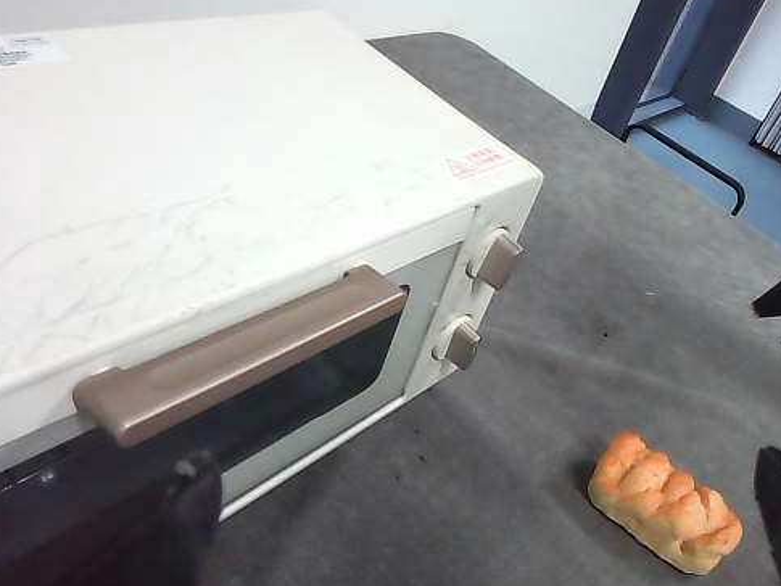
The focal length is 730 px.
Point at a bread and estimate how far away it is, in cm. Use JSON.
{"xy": [677, 517], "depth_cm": 48.8}
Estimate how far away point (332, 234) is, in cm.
32.4
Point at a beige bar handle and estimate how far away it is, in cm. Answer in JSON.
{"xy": [136, 401], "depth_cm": 24.4}
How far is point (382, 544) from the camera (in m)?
0.446
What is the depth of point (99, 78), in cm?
35.4
